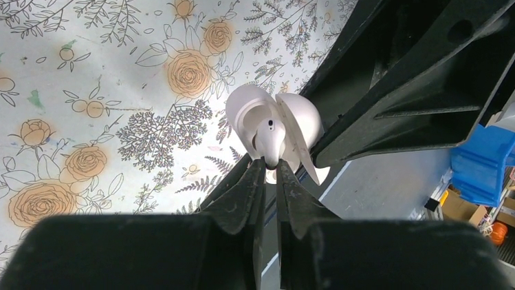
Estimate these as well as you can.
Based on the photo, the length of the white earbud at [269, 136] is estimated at 0.9 inches.
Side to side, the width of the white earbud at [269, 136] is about 0.5 inches.
